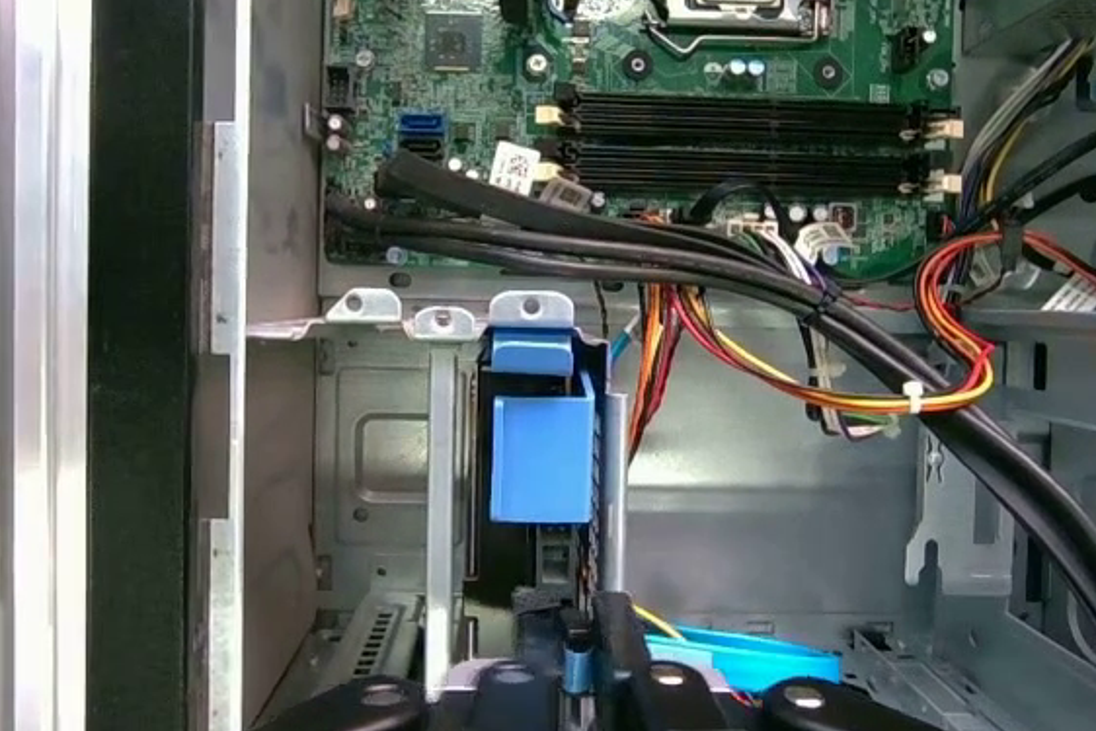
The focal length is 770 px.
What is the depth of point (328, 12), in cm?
29.7
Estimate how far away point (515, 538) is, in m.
0.167
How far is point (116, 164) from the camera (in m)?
0.140
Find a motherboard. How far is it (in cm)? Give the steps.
Location: (611, 28)
Edge pixels: (326, 58), (950, 58)
Span in pixels = 950 - 326 = 624 px
Real span ≈ 24.6 cm
Distance = focal length * real span / span in pixels = 770 * 24.6 / 624 = 30.4 cm
